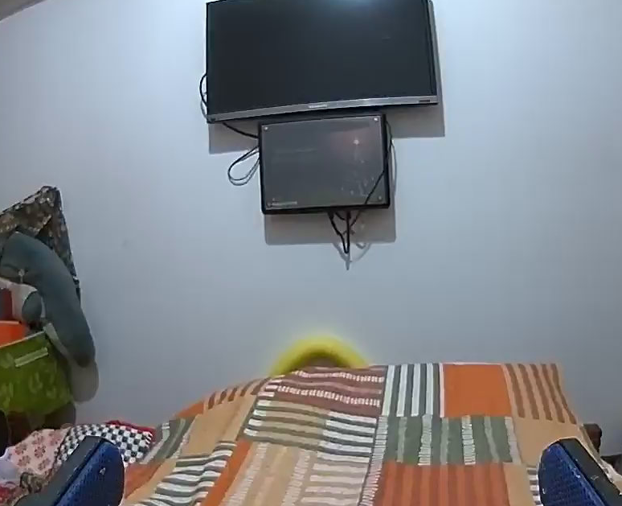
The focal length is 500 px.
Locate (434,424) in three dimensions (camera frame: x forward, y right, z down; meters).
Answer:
(0.721, 0.191, 0.263)

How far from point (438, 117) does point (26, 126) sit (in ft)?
5.181

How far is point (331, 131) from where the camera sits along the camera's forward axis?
1.461m

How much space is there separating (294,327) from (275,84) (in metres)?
0.775

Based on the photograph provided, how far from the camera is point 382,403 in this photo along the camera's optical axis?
785 mm

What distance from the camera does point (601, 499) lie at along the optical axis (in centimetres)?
7.8

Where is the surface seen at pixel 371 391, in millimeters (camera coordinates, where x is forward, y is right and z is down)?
(818, 103, 234)

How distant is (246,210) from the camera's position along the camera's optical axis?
63.16 inches

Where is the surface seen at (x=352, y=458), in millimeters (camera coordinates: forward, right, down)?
(658, 58, 289)

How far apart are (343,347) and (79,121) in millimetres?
1283

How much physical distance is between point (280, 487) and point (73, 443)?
0.661 m

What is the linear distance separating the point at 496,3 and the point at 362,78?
54.3cm

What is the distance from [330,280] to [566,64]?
1.059m

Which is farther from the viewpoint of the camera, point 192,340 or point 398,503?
point 192,340

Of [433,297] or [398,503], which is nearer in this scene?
[398,503]

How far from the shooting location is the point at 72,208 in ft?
5.655

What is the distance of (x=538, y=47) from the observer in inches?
55.22

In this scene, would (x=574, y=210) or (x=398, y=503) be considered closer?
(x=398, y=503)

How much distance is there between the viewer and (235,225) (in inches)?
63.54

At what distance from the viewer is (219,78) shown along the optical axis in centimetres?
152.0

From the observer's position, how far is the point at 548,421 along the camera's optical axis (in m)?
0.699

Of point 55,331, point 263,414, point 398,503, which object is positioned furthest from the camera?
point 55,331

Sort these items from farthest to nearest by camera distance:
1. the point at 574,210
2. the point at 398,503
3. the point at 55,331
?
the point at 55,331 > the point at 574,210 > the point at 398,503
